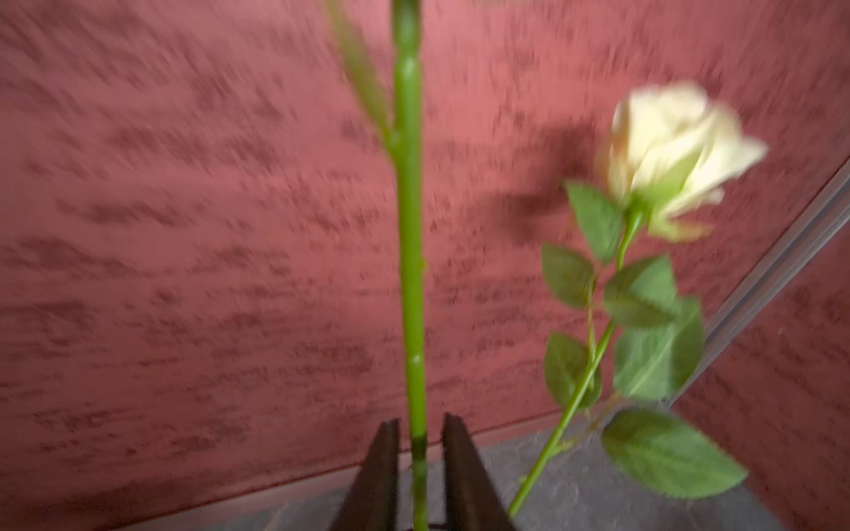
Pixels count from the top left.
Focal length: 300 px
Stitching this image onto the left end of a panorama, would the cream rose at [677, 148] sit nearer the stitch line than the far edge? yes
If you reflected this image in a mirror held along its bottom edge, would the reflection show the cream rose at [677, 148] to the right or left of the stem at [405, 163]? right
